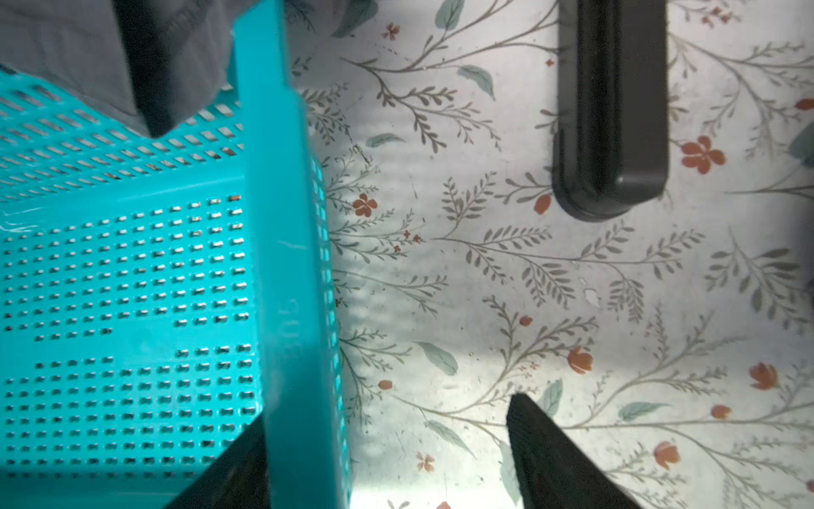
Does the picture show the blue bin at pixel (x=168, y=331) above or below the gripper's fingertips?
The blue bin at pixel (x=168, y=331) appears above the gripper's fingertips in the picture.
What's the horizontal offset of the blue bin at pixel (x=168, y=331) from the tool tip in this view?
15.3 centimetres to the left.
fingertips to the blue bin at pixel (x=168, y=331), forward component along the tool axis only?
7.7 centimetres along the approach axis.
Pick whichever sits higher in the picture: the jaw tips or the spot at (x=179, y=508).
In the picture, the jaw tips appear higher than the spot at (x=179, y=508).
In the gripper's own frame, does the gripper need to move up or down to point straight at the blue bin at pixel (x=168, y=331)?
The gripper should go down.
